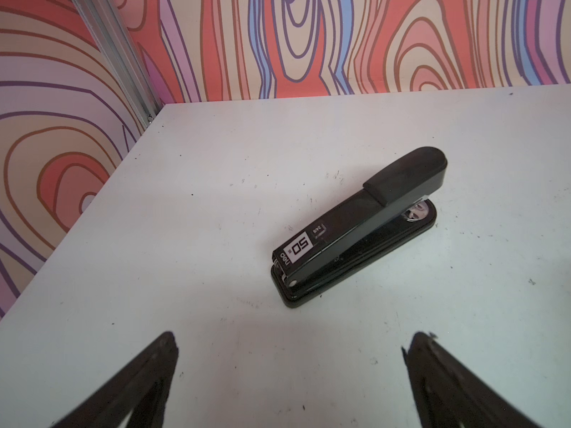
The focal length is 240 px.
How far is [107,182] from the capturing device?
0.972 feet

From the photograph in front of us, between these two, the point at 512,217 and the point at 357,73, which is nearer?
the point at 512,217

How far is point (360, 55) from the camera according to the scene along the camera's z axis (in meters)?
0.365

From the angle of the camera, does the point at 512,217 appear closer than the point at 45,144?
Yes

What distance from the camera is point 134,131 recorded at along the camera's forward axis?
0.408 meters

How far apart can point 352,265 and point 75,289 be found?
235 mm

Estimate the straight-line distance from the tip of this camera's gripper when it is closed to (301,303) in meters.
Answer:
0.084

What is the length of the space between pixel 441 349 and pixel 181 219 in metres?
0.233

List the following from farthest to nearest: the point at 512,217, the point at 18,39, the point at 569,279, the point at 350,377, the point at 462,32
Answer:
the point at 462,32 → the point at 18,39 → the point at 512,217 → the point at 569,279 → the point at 350,377

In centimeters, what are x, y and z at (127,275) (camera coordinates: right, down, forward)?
(-13.8, 5.0, 21.3)

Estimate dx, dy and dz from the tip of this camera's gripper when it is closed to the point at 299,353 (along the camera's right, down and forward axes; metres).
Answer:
(0.007, 0.038, 0.066)

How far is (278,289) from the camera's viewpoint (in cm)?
18.6

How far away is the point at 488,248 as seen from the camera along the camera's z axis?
0.194m

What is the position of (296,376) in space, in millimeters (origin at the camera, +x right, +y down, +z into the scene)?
(7, 97, 154)

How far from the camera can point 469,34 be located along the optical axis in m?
0.337

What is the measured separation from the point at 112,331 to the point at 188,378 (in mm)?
74

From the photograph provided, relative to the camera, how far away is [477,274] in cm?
18.2

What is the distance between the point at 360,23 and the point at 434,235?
306mm

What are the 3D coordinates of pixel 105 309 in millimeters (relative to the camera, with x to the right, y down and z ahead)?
(-144, 71, 196)

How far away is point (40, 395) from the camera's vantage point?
164mm

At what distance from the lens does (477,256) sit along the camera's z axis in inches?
7.49

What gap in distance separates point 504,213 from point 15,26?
50.0cm

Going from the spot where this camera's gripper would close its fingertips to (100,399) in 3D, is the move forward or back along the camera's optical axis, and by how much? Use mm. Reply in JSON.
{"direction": "back", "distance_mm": 32}

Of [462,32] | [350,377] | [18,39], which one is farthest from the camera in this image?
[462,32]

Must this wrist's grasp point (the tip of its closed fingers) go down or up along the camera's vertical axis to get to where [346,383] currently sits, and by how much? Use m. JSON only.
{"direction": "down", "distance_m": 0.049}

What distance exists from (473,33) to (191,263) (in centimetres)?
47.1
